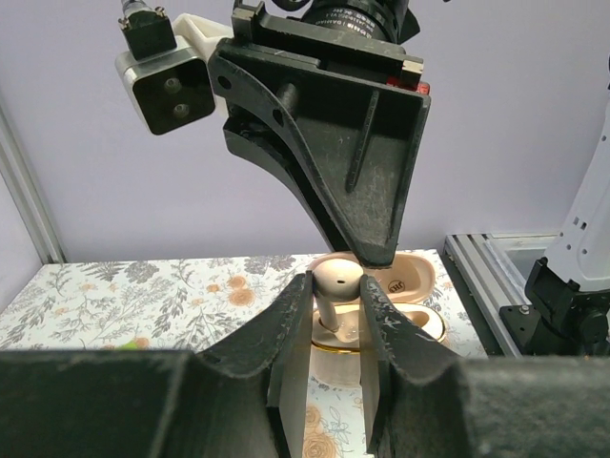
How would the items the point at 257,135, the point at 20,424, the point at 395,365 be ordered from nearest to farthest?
the point at 20,424
the point at 395,365
the point at 257,135

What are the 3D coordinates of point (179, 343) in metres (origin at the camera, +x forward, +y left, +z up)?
(0.582, 0.172, -0.158)

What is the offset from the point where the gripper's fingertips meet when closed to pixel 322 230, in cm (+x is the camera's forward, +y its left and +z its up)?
(4.7, 0.2, 2.0)

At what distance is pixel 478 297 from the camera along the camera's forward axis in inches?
24.92

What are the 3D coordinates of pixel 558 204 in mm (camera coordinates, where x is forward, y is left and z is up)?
(757, -494, 48)

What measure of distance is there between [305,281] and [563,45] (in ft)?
2.29

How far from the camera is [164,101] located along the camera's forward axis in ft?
0.74

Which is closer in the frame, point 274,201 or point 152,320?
point 152,320

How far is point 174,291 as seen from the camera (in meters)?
0.68

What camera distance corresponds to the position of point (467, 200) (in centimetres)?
75.0

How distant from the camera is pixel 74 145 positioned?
0.69 metres

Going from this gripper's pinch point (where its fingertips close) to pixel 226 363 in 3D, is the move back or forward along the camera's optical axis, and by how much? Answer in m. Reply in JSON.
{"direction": "back", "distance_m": 0.075}

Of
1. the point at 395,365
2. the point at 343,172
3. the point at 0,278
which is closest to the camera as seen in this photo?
the point at 395,365

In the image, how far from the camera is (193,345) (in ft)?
1.89

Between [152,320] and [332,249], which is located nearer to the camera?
[332,249]

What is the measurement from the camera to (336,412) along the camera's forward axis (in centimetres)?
47.4

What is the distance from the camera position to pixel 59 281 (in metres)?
0.71

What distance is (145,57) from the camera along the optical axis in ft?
0.70

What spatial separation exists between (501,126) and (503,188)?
122 mm

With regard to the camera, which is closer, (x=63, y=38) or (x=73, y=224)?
(x=63, y=38)

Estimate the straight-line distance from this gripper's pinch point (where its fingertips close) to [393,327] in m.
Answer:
0.06

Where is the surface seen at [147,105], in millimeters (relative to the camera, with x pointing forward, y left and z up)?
(223, 82, 65)

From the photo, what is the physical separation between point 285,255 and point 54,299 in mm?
382

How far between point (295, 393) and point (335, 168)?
4.09 inches

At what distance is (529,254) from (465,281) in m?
0.15

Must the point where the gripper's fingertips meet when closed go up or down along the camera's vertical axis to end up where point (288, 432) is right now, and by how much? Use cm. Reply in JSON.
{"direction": "down", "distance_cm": 1.8}

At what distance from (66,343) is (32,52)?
1.362 ft
